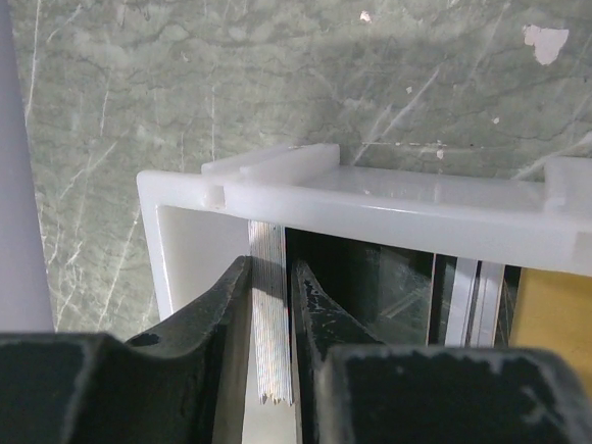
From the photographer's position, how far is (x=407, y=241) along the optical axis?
10.5 cm

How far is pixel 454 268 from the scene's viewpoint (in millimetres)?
156

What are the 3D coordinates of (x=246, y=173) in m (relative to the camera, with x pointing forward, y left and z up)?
(0.131, 0.016, 0.016)

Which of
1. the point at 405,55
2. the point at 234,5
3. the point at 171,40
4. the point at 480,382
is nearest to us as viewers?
the point at 480,382

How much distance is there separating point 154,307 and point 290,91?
0.191 metres

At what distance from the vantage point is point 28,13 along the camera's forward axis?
0.263 meters

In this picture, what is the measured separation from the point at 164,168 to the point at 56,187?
130mm

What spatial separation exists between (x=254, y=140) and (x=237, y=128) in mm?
12

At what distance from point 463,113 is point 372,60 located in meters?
0.042

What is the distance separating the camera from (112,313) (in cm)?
32.3

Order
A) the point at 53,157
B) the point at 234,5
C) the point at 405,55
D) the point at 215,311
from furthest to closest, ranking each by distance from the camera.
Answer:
the point at 53,157
the point at 234,5
the point at 405,55
the point at 215,311

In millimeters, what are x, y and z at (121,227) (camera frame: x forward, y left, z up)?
(280, 123, -4)

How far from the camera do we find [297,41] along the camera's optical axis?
0.565 feet

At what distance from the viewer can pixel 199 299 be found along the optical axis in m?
0.102

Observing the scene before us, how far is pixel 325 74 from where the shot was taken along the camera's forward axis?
17.1cm

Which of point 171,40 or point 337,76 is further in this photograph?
point 171,40

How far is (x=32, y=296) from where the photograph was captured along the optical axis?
380 mm

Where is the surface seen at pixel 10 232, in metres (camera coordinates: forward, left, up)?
(0.343, 0.250, -0.009)

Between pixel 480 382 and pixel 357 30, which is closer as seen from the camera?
pixel 480 382

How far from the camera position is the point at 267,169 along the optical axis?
0.137 m

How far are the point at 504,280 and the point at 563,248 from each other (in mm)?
61

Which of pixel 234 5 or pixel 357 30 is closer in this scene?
pixel 357 30
